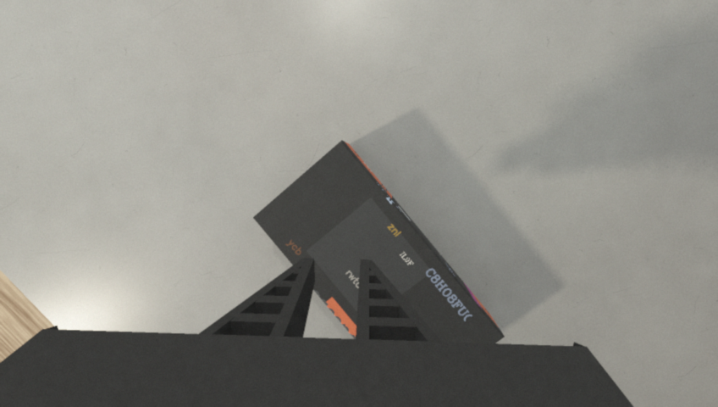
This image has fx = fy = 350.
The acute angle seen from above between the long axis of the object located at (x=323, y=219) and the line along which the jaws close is 49 deg.
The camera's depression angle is 82 deg.
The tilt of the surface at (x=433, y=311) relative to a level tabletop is 0 deg.
